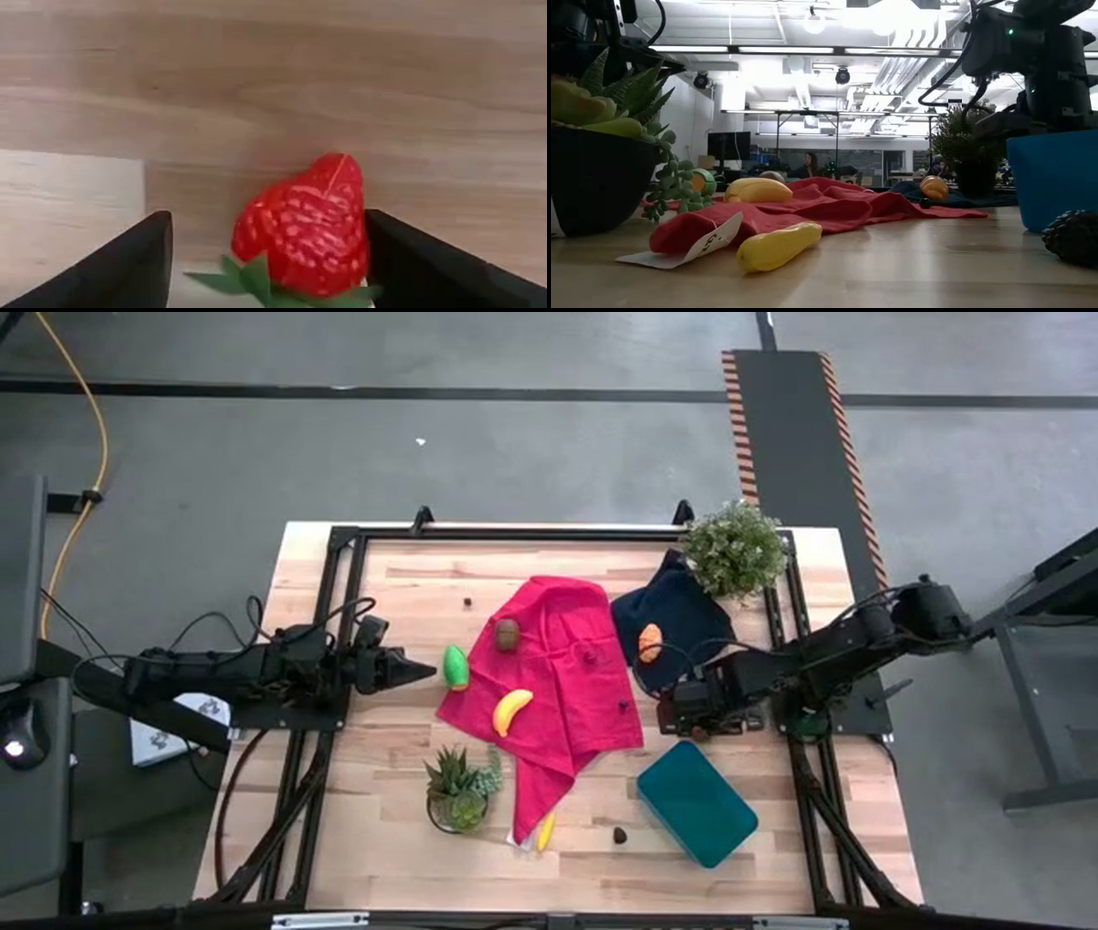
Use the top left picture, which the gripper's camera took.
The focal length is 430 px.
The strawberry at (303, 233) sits 1.5 cm from the gripper's fingertips.
